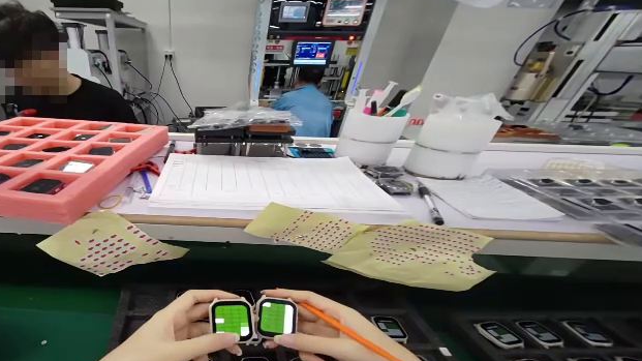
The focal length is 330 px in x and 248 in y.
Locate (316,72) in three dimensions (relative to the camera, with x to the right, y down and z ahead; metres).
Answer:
(-0.065, -0.965, 2.541)

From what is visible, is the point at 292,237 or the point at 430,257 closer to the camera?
the point at 292,237

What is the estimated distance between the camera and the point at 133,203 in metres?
0.339

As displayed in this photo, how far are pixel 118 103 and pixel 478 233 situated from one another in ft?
3.622

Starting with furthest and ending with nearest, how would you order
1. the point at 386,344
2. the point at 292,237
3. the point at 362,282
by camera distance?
the point at 362,282
the point at 292,237
the point at 386,344

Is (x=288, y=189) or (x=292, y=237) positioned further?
(x=288, y=189)

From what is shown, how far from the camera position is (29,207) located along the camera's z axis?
258 millimetres

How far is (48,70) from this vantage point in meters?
0.954

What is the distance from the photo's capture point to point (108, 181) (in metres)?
0.353

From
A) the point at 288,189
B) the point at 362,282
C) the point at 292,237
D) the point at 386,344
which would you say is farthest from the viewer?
the point at 362,282

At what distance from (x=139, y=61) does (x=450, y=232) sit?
126.41 inches

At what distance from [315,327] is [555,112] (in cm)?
161.4

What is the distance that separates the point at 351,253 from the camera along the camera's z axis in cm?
42.3

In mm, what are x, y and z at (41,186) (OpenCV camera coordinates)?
(-300, 1, 293)

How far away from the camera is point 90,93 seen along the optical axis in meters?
0.968

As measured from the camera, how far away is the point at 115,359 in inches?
7.43

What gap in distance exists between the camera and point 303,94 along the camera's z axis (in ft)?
8.213

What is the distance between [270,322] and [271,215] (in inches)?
5.46

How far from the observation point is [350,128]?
2.005 feet

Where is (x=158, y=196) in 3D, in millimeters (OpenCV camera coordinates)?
(-189, 21, 366)

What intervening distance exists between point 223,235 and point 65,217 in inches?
6.99

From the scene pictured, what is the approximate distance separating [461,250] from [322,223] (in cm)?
17.4

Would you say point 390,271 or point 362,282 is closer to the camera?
point 390,271
